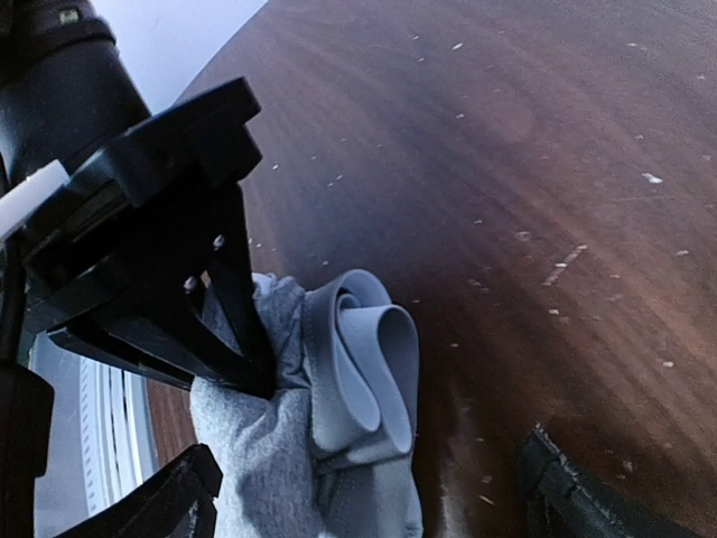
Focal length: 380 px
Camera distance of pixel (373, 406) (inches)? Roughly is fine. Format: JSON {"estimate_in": 4}
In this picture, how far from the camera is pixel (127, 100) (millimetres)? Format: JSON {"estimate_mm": 82}
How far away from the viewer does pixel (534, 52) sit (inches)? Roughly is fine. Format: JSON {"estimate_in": 6}
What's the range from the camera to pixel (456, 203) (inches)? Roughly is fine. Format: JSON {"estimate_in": 6}
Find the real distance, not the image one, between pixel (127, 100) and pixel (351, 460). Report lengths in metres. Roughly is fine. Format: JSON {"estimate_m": 0.13}
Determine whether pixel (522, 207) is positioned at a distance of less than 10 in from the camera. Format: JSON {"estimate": true}
